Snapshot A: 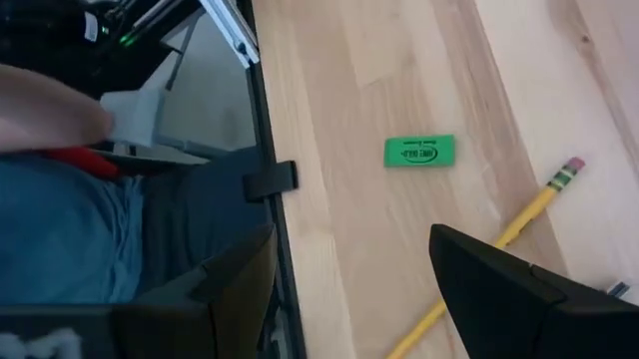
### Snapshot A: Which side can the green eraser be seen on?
Right.

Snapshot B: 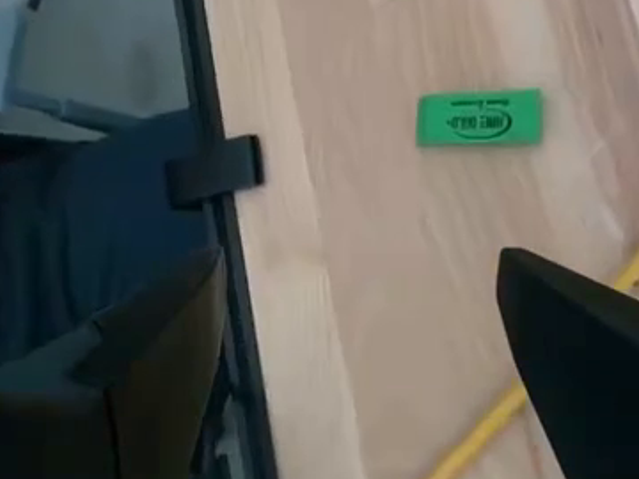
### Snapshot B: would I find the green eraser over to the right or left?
Right.

